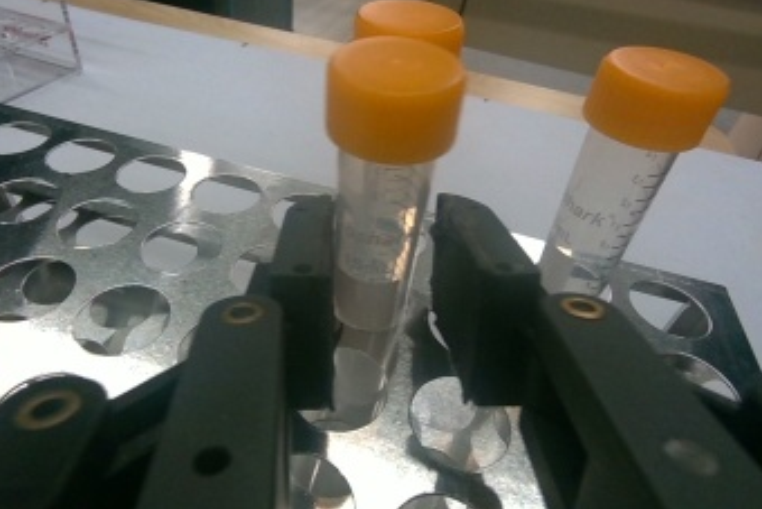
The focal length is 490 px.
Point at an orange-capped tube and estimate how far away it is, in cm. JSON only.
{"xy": [393, 75], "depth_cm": 6.1}
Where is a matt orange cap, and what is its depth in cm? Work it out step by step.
Pixel: (413, 19)
Endpoints: (360, 13), (462, 31)
Apparent size = √((462 − 360)² + (31 − 13)²) = 104 px
Physical size ≈ 1.9 cm
Depth = focal length × physical size / apparent size = 490 × 1.9 / 104 = 9.0 cm
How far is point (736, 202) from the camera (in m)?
0.294
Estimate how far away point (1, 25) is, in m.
0.313
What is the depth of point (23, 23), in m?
0.318
